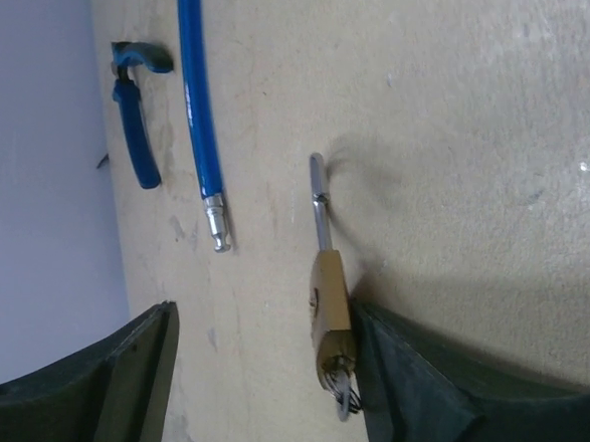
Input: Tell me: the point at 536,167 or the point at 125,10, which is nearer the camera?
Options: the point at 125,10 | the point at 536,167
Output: the point at 536,167
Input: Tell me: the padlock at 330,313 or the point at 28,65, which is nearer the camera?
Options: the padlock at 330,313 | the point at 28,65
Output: the padlock at 330,313
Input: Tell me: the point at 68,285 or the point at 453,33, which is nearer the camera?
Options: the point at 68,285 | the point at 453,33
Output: the point at 453,33
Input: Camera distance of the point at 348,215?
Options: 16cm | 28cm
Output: 16cm
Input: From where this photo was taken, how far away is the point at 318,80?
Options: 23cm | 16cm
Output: 16cm
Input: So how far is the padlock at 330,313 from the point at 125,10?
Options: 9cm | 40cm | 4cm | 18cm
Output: 40cm
